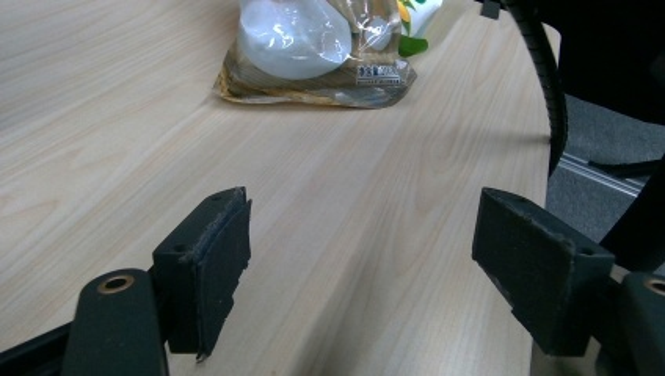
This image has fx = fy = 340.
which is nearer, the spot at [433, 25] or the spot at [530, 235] the spot at [530, 235]
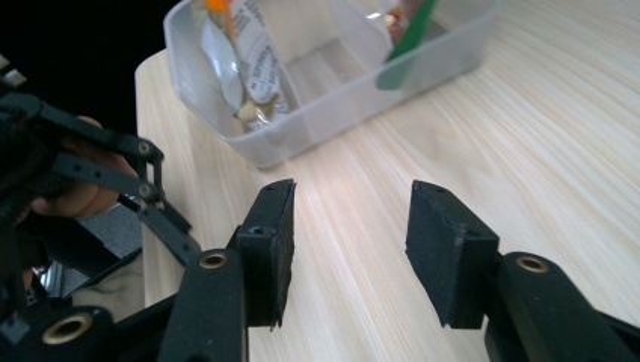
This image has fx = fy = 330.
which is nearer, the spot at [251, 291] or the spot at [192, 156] the spot at [251, 291]
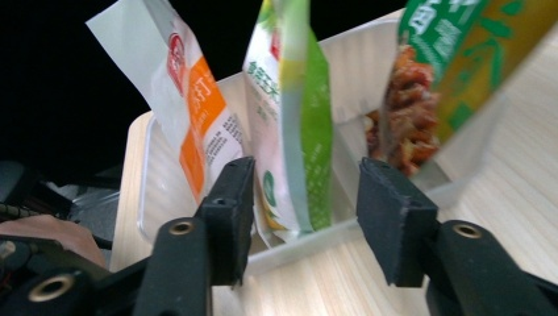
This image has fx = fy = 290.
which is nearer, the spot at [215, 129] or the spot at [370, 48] the spot at [215, 129]
